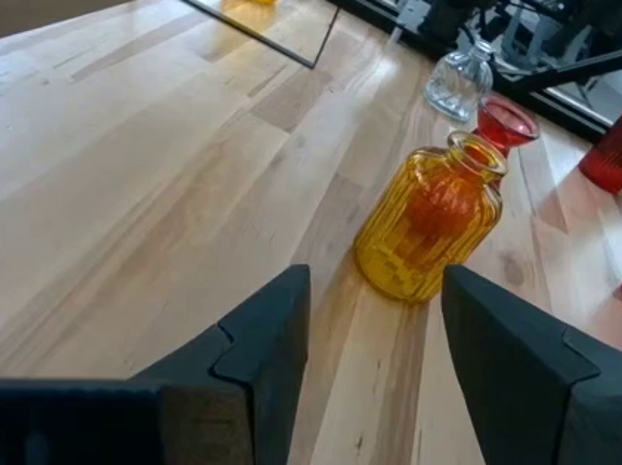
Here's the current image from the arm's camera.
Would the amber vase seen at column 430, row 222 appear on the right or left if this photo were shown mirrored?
Left
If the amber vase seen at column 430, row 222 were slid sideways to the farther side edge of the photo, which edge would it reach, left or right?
Left
